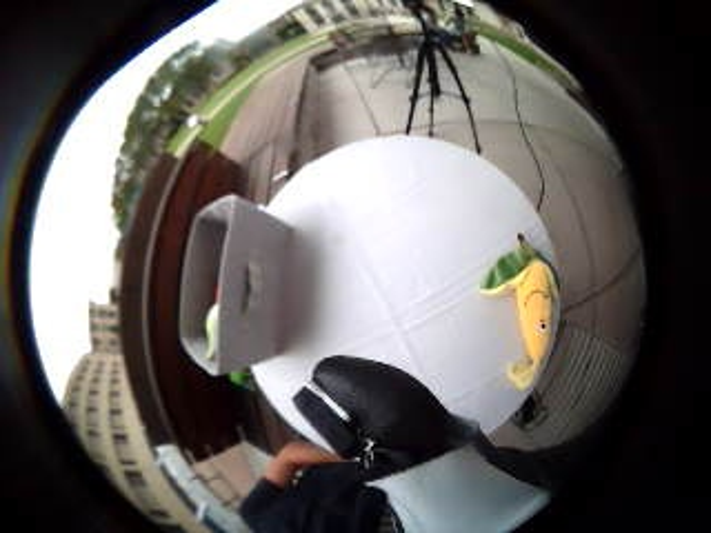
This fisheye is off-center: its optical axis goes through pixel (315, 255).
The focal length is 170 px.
### Is distance camera to the spot at (192, 312) smaller than 34 inches? Answer yes or no.
Yes.

### How far apart are the spot at (349, 336) and the spot at (323, 234) in real space, point to point?
8.4 inches.

### What is the depth value of the spot at (323, 234)?
14.5 inches.

### What's the camera's distance to the spot at (223, 347)?
10.3 inches.

### Of the spot at (172, 232) and the spot at (358, 292), which lies nearer to the camera?
The spot at (358, 292).

